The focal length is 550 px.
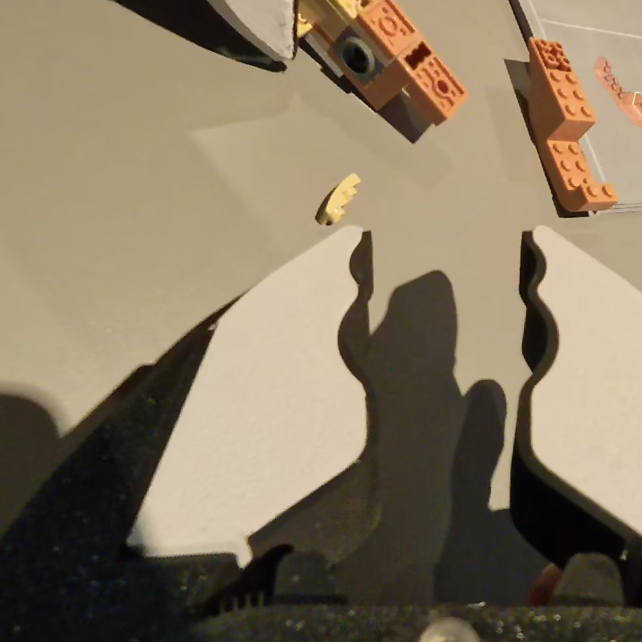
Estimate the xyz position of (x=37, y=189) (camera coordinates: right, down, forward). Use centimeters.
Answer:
(-6.4, -3.3, 14.9)

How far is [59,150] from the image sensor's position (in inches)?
6.04

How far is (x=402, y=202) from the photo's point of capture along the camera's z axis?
6.92 inches

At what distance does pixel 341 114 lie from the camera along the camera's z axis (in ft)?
0.589

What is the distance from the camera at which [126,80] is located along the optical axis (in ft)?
0.537

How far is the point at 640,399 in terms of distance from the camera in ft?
0.241

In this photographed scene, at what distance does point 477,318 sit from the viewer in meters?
0.170

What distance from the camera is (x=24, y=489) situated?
13.1cm

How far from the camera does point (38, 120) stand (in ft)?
0.506

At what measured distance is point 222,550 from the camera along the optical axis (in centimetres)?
6.8
